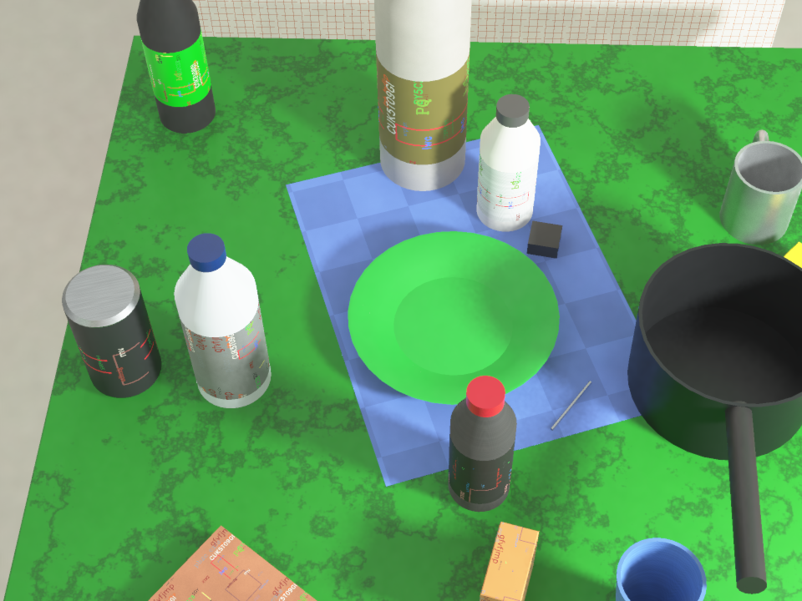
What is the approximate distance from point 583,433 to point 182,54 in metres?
0.539

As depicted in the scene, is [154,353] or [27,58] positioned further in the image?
[27,58]

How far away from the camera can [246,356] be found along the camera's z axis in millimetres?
1124

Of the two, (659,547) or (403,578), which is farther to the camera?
(403,578)

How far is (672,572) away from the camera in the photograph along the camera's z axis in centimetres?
101.8

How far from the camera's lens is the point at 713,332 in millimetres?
1216

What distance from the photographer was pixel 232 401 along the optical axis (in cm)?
117.1

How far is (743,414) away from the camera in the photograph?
3.473ft

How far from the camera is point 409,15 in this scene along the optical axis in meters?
1.138

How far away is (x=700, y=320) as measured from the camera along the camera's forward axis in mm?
1225

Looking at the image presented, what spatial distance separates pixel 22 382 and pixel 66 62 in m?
0.735

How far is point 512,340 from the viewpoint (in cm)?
121.3

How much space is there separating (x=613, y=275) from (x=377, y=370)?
0.257m

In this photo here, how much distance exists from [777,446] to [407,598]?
1.154ft

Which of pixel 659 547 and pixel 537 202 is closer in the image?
pixel 659 547

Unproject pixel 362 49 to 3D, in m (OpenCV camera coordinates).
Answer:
(-0.043, -0.278, 1.447)

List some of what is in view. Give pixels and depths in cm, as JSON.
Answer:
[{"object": "block", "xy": [544, 239], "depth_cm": 126.7}, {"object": "pot", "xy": [725, 354], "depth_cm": 120.2}]

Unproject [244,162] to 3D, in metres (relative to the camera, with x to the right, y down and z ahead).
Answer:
(-0.162, -0.143, 1.353)
